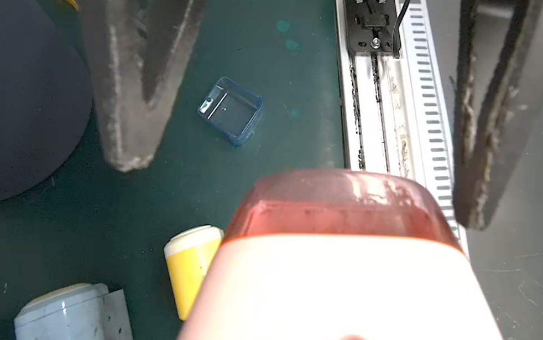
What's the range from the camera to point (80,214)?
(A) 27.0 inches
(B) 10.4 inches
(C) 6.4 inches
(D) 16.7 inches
D
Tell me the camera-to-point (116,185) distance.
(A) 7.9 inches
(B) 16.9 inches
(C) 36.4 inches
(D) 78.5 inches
B
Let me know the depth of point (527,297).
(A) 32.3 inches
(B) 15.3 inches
B
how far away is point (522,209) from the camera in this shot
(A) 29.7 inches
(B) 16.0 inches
B
